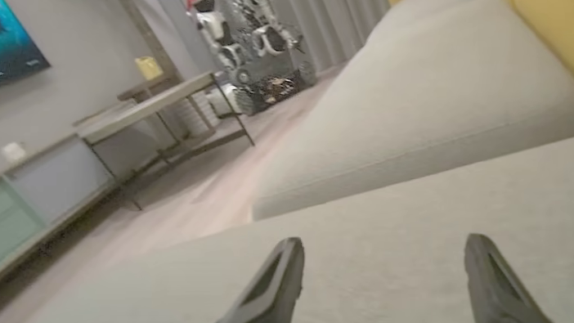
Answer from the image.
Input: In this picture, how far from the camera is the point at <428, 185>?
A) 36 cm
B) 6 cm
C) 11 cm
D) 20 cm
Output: A
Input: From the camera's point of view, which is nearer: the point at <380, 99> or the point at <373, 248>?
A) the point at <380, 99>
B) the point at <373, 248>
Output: B
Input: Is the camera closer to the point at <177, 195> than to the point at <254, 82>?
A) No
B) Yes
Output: B
